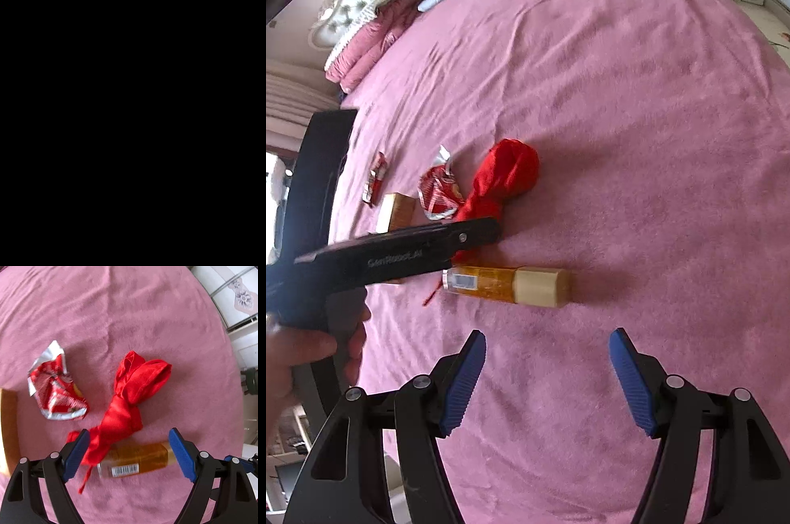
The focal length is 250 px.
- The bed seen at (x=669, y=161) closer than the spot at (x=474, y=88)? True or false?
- true
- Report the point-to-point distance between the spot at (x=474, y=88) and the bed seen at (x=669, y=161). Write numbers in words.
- twenty-eight centimetres
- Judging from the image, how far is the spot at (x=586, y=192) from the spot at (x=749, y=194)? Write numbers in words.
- fourteen centimetres
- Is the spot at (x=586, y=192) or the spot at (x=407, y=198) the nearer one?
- the spot at (x=586, y=192)
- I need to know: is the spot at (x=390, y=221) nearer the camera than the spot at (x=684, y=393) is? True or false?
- false
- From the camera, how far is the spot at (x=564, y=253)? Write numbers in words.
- twenty centimetres
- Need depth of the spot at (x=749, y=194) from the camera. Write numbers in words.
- twelve centimetres
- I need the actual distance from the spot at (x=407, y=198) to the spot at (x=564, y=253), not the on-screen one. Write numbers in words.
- twenty-four centimetres
